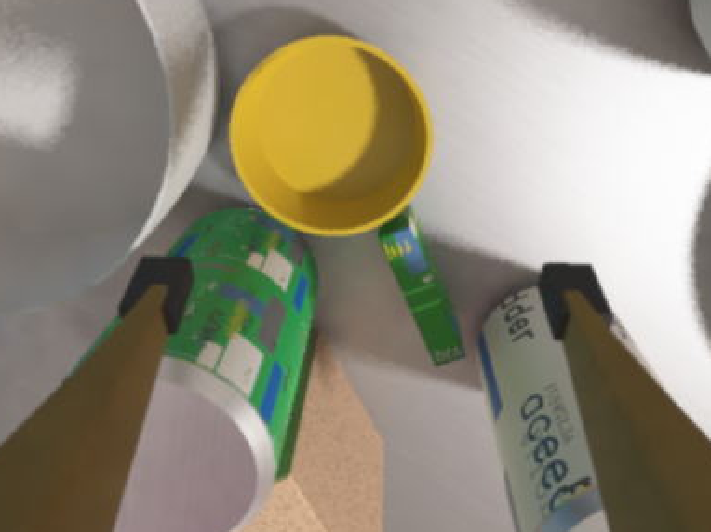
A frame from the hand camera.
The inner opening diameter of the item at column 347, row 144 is 0.07 m.
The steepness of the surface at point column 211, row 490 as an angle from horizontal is 0 deg.
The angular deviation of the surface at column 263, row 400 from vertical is 0 deg.
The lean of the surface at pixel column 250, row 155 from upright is 7 deg.
